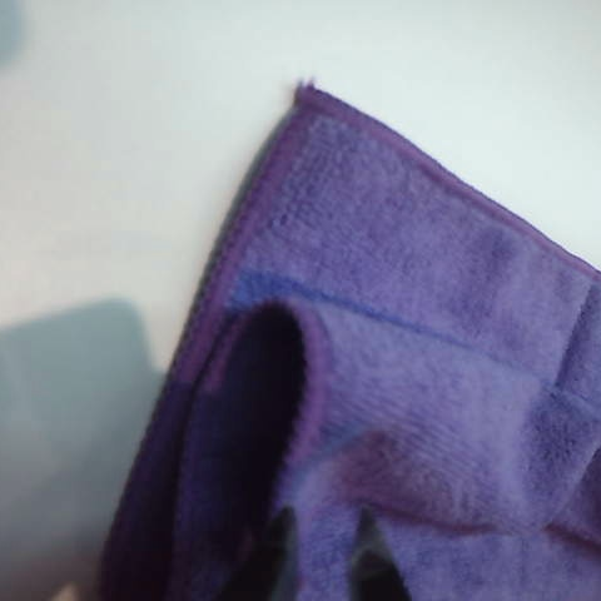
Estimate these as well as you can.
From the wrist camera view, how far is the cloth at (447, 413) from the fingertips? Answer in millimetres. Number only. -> 72
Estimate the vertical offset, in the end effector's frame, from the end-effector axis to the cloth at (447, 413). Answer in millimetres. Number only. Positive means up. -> -27
